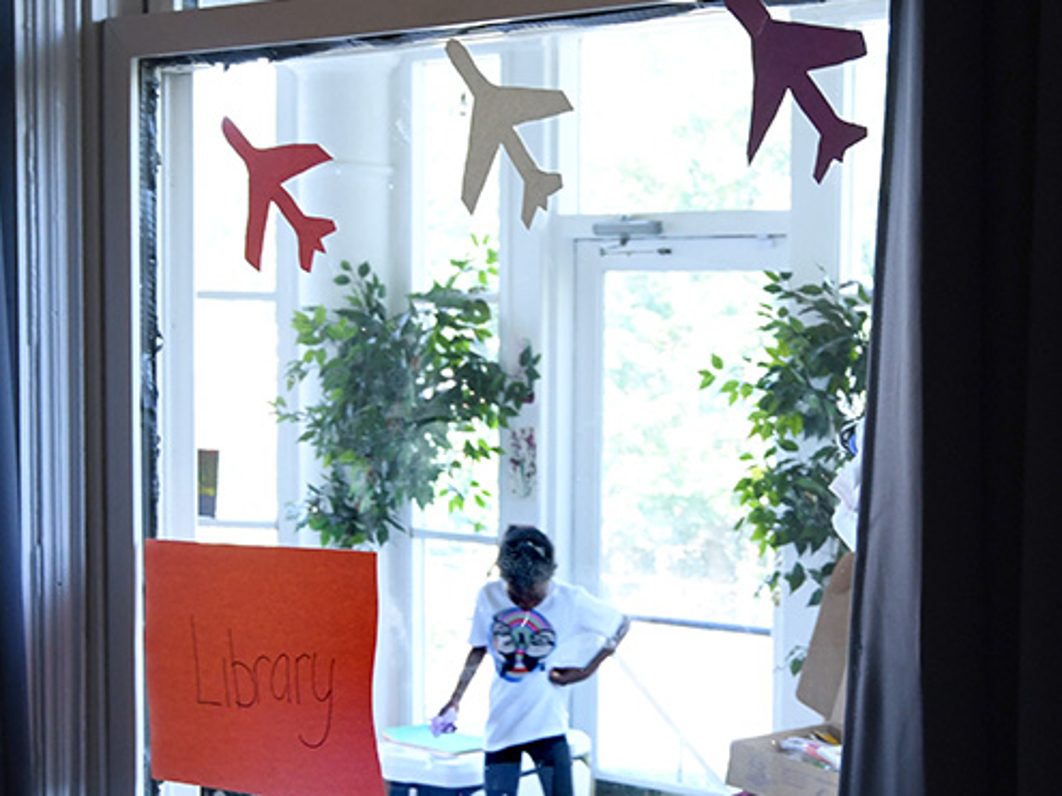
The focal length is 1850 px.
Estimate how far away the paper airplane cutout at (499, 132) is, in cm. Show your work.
Endpoints: (453, 39), (471, 213)
Real size ≈ 13.5 cm
Size in pixels = √((471 - 453)² + (213 - 39)²) = 175 px
Distance from the camera = focal length × real size / size in pixels = 1850 × 13.5 / 175 = 142.7 cm
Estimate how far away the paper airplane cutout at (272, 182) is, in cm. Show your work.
Endpoints: (230, 117), (257, 270)
Real size ≈ 13.4 cm
Size in pixels = √((257 - 230)² + (270 - 117)²) = 155 px
Distance from the camera = focal length × real size / size in pixels = 1850 × 13.4 / 155 = 159.9 cm
